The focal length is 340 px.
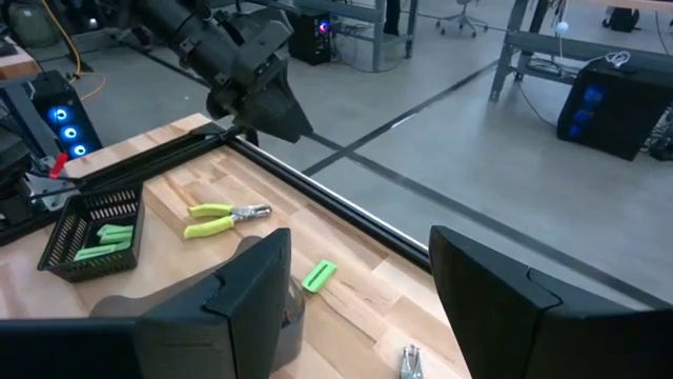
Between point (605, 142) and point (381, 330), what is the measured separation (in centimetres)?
243.2

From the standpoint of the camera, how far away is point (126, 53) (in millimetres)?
3921

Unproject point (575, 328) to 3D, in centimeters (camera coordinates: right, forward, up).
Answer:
(3.9, 5.5, -2.3)

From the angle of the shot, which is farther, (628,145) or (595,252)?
(628,145)

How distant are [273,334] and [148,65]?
421.5 centimetres

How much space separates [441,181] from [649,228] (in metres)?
1.005

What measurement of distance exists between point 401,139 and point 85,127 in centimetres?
196.2

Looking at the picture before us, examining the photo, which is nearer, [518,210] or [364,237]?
[364,237]

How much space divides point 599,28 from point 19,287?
4.822m

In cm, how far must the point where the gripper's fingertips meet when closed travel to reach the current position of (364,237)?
42.9

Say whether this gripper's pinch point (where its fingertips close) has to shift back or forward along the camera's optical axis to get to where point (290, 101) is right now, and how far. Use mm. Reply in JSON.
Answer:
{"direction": "forward", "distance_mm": 236}

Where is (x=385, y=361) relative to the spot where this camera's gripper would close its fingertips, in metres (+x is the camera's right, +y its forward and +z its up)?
(0.046, 0.274, -0.177)

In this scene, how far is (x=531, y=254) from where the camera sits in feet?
5.093

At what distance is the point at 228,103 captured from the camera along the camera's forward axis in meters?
0.362

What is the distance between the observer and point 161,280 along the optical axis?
1.553 ft

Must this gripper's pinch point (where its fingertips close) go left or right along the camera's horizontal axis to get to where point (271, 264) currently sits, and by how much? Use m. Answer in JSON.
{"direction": "left", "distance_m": 0.025}

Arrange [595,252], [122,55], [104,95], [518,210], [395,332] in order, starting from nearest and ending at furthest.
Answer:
[395,332]
[595,252]
[518,210]
[104,95]
[122,55]

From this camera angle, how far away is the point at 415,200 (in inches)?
73.06

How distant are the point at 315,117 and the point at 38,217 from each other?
7.177 feet

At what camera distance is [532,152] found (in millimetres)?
2202

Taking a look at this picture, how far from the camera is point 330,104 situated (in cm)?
278.3

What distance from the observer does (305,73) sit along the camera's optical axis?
333.2cm

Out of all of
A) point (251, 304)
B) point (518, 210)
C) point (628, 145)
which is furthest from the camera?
point (628, 145)

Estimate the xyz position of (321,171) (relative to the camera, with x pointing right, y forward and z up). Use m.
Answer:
(-0.082, 2.076, 0.098)

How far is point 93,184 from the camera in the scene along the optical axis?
62.6cm

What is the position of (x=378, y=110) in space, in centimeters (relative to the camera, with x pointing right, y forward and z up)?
(34.1, 270.5, 60.8)

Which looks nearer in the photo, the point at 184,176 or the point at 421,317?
the point at 421,317
